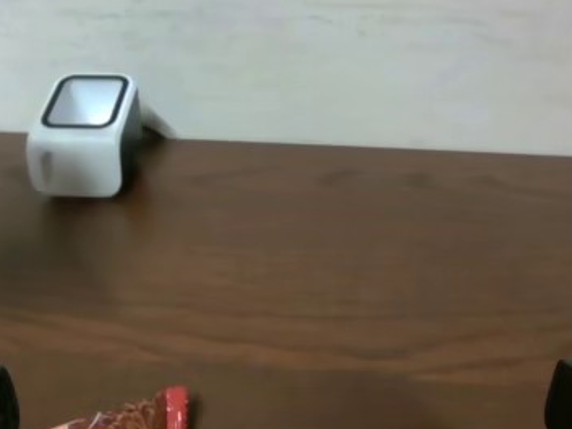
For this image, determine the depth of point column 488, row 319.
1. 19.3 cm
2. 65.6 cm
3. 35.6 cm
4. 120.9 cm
3.
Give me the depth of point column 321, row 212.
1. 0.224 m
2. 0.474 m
2.
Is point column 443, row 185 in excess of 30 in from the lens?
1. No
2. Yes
1.
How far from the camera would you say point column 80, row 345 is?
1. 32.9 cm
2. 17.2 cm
1.
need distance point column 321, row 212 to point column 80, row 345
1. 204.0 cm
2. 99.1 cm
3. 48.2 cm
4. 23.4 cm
4.
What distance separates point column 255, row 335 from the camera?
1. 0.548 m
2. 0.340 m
2.
